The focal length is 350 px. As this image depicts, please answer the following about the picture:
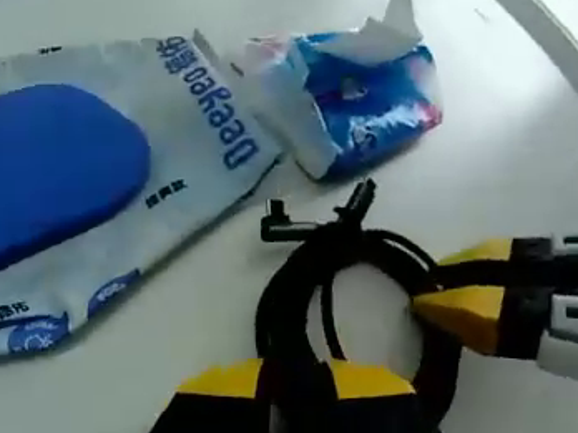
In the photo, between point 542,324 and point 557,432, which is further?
point 557,432

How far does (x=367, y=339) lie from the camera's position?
156 millimetres

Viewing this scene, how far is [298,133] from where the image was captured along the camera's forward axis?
17.9 cm

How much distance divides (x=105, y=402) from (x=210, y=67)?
17.4 cm

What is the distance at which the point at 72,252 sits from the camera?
118mm

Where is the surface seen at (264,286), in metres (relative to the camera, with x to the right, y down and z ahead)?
(-0.011, 0.030, 0.152)

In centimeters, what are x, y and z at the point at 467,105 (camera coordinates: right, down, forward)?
(16.7, -10.3, 28.8)

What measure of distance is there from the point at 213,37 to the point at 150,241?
0.468ft

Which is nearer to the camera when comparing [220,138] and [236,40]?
[220,138]

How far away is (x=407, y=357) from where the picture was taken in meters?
0.159

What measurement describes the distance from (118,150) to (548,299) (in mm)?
193

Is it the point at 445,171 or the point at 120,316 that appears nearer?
the point at 120,316

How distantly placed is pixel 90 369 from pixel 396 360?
136mm

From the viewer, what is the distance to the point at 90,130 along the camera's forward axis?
0.449ft

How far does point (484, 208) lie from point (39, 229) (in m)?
0.267

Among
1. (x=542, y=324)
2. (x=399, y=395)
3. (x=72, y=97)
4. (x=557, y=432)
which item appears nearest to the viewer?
(x=399, y=395)

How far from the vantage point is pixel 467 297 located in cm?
13.7

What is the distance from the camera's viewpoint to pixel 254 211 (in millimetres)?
164

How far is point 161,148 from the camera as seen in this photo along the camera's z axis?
0.503 feet

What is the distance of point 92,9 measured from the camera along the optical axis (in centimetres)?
18.0

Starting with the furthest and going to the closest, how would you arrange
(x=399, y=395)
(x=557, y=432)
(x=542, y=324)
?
(x=557, y=432) > (x=542, y=324) > (x=399, y=395)

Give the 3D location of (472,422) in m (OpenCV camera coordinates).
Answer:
(0.099, 0.118, 0.153)

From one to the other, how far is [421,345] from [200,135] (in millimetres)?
154
